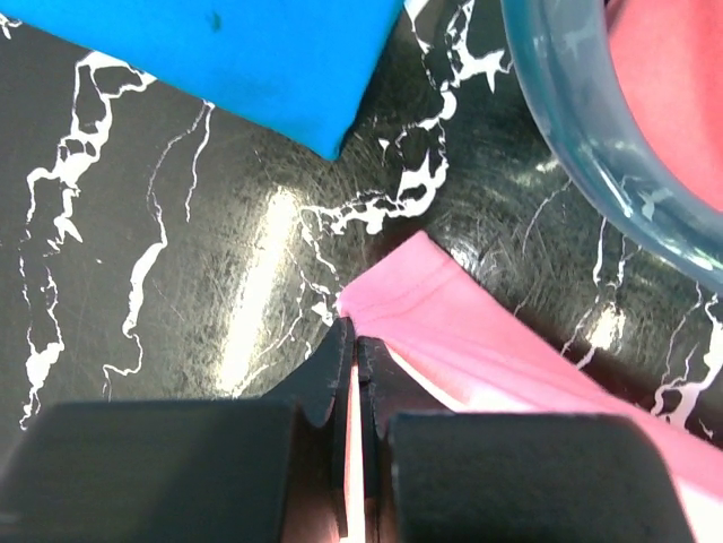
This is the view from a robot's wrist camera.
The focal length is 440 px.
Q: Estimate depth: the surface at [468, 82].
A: 17 cm
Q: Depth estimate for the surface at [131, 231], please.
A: 19 cm
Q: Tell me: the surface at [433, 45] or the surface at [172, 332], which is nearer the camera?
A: the surface at [433, 45]
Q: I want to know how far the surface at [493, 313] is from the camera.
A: 19 cm
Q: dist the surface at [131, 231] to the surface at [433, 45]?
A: 15 cm
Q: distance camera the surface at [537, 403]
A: 18 cm
